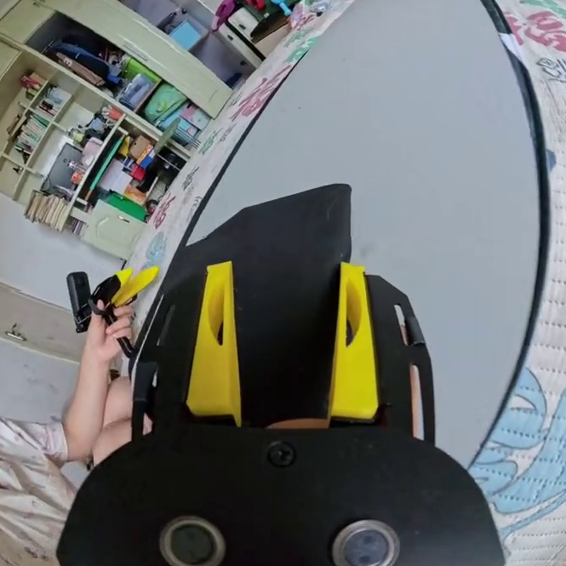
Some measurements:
Compute the depth of the spot at pixel <123, 191> in camera coordinates.
Approximately 2.51 meters

Please tell me the depth of the spot at pixel <209, 99> as seen from the camera.
Approximately 2.39 meters

The spot at pixel <420, 158> is how far from the camera?
Approximately 0.22 meters

Any idea how far the spot at pixel <196, 68> is from the spot at pixel <123, 191>?
Approximately 1.83 meters

Next: the spot at pixel <198, 111> or the spot at pixel <127, 106>, which is closer to the camera?
The spot at pixel <127, 106>

Estimate the real-world distance between the spot at pixel <198, 111> and the spot at pixel <127, 106>.
Approximately 0.92 meters

Give me the range from the camera to the spot at pixel <393, 157>.
Approximately 0.24 meters

Please tell me the depth of the spot at pixel <196, 68> as seen from the camera.
Approximately 2.10 meters

